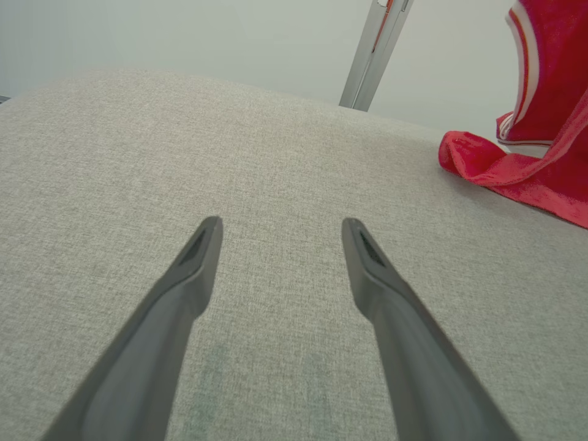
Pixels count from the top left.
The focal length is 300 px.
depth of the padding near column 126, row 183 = 8 inches.
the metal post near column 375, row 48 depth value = 25 inches.
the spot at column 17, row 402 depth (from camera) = 5 inches.
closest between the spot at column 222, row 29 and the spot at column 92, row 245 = The spot at column 92, row 245.
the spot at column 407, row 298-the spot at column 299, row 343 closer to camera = The spot at column 407, row 298.
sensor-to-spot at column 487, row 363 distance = 7 inches.
